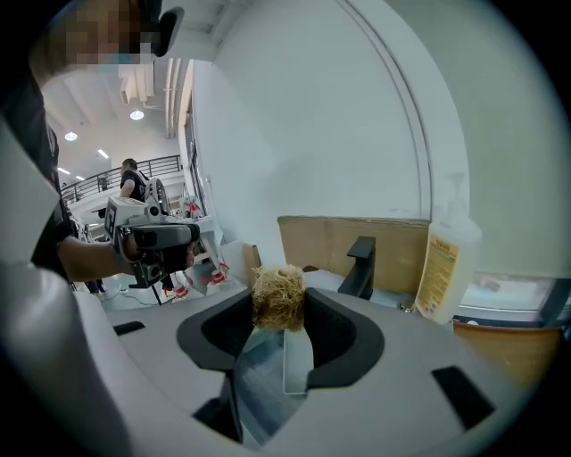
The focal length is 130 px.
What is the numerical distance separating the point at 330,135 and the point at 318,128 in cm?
5.6

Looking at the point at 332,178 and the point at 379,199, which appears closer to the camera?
the point at 379,199

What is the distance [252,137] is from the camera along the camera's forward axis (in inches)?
27.17

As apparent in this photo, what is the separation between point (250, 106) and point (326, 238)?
2.742 feet

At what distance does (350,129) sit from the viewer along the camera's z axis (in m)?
0.335

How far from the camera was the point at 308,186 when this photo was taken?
1.665 ft

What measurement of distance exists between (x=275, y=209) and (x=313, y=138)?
1.260 feet

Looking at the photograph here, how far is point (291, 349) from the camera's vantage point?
315 millimetres

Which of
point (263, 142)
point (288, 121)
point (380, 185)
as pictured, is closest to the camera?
point (380, 185)

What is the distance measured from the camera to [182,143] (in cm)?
425.2

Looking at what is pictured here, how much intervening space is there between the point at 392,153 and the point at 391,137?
4.4 centimetres

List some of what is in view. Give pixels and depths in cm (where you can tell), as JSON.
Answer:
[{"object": "scrubber", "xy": [278, 298], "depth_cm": 9.1}, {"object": "pan", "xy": [268, 368]}]

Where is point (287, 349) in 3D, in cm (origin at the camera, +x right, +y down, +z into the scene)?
(0.9, 36.2, 30.8)

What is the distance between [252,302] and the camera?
0.093 meters

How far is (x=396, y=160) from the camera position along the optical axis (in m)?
0.271

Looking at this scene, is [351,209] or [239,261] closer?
[351,209]

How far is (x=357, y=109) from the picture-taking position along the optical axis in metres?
0.296

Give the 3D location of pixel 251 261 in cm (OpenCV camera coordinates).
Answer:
(-27.1, 29.7, 105.3)
